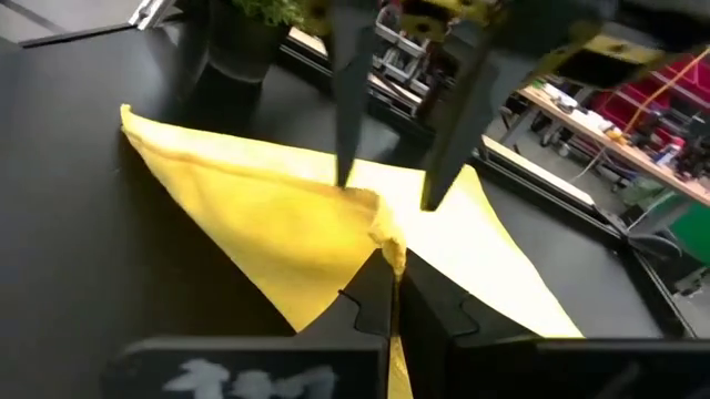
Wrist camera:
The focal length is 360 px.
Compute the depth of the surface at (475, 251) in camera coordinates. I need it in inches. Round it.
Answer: 13 inches.
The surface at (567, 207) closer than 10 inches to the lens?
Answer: No.
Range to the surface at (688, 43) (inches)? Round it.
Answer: 5 inches.
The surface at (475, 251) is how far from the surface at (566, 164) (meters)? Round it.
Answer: 4.20 meters.
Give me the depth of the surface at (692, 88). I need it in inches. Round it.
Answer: 145 inches.
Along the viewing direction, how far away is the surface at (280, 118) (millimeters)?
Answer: 392 millimeters.
